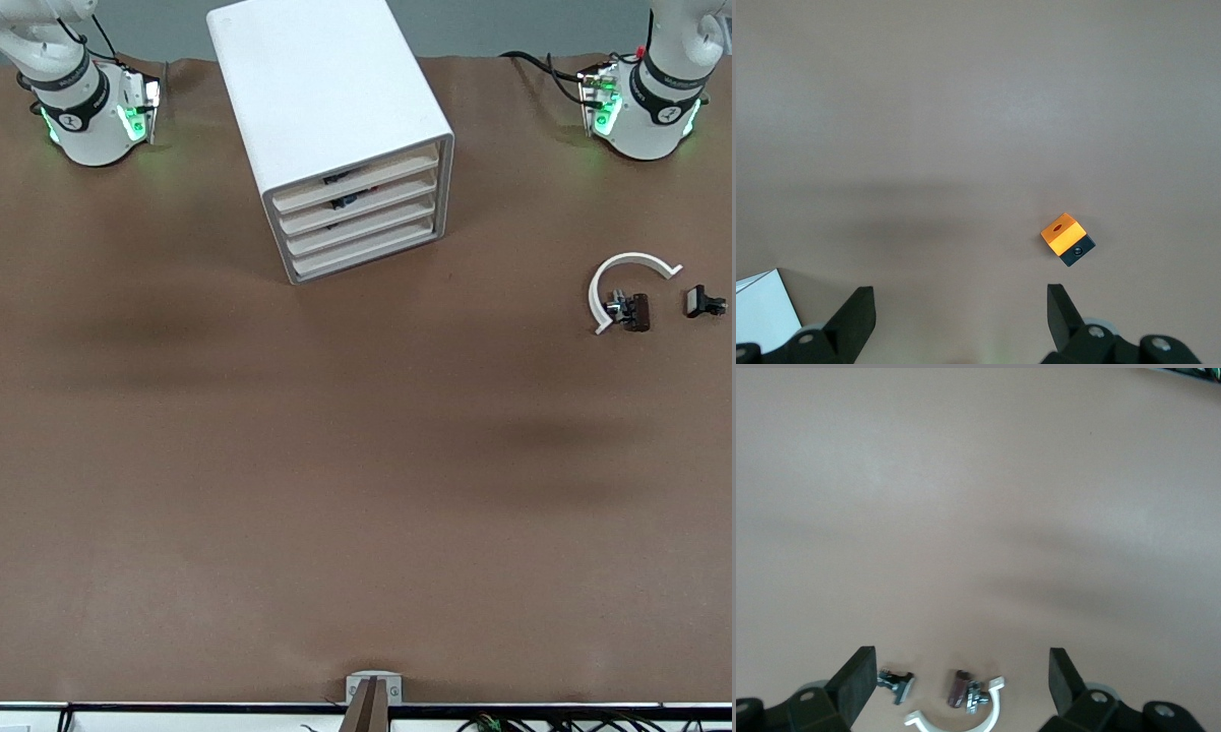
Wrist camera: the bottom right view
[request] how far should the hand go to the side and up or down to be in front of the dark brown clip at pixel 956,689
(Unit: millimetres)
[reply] Needs 34 mm to the left and 218 mm down to point at the dark brown clip at pixel 956,689.
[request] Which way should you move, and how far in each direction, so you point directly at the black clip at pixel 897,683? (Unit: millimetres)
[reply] That's 144 mm to the left and 207 mm down.
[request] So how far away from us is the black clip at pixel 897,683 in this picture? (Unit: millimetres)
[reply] Estimated at 534 mm.
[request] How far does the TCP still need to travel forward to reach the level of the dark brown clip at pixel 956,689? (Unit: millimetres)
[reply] 350 mm forward.
